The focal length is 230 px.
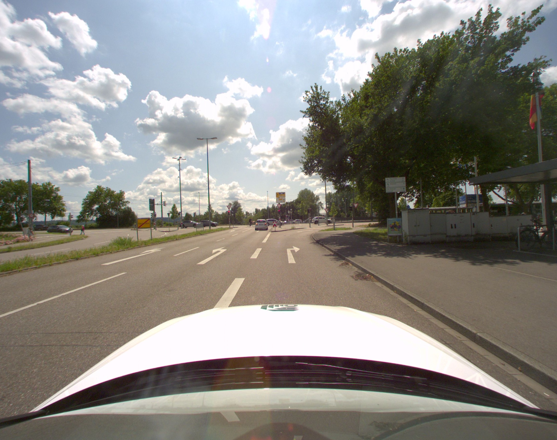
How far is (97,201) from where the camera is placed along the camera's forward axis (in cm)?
7263

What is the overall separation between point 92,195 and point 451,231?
94447 mm

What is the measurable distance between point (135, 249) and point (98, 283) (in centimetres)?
701

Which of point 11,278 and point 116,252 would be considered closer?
point 11,278

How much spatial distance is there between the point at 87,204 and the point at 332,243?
8861cm

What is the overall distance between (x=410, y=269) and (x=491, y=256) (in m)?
3.08

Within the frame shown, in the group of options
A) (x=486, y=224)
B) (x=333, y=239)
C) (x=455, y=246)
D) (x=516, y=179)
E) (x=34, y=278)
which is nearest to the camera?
(x=34, y=278)

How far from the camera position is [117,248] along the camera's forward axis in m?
11.3

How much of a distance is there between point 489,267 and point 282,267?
5.33m

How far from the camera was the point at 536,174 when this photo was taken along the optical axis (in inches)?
274

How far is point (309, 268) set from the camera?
6.96m

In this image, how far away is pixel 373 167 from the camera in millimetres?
13063

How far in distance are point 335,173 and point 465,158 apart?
702cm

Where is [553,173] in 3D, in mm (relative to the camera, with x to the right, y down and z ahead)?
(8171, -1371, 6792)

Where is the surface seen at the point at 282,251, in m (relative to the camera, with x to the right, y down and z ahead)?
(0.15, 1.46, 10.40)

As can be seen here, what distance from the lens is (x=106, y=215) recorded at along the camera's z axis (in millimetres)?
76063

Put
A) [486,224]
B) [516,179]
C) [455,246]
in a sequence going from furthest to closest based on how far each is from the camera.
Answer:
[486,224], [455,246], [516,179]

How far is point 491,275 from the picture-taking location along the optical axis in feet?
16.6

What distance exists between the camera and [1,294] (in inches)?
186

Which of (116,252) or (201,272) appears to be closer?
(201,272)

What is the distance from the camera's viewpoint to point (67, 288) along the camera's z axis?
199 inches

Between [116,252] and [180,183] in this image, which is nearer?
[116,252]

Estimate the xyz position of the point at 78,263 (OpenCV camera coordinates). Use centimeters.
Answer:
(-721, 157, 807)
